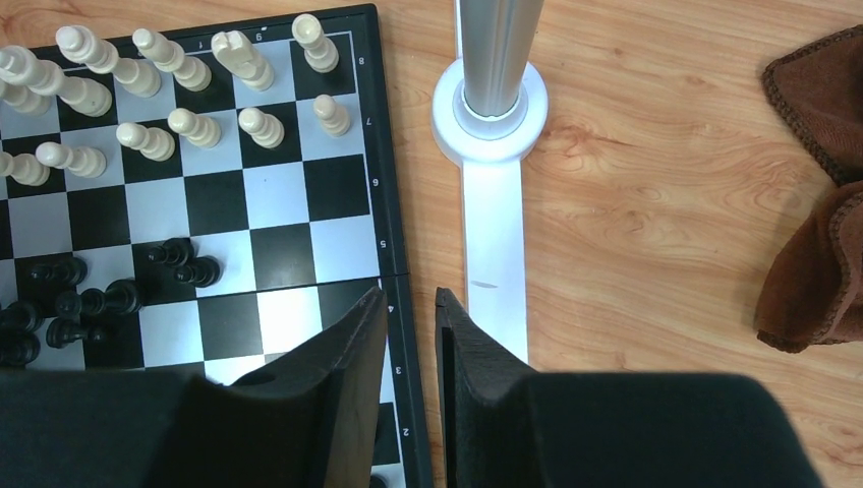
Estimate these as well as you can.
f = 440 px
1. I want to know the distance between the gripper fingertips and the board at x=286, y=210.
Approximately 10.7 cm.
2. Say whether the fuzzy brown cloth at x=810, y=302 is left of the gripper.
No.
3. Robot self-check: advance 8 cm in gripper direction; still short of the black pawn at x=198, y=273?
No.
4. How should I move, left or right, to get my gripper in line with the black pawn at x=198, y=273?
Left.
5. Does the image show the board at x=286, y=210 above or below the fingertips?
Above.
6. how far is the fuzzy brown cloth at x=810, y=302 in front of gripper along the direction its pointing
Approximately 3.3 cm.
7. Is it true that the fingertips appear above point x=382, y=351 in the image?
Yes.
